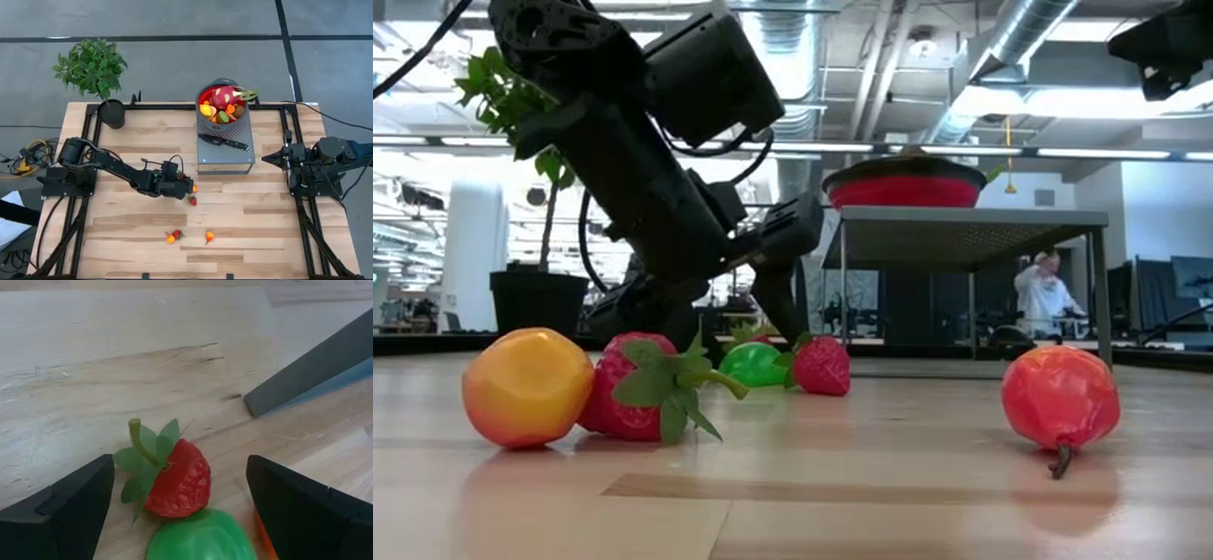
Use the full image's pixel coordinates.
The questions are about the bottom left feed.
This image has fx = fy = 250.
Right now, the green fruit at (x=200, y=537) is 3 cm from the gripper tips.
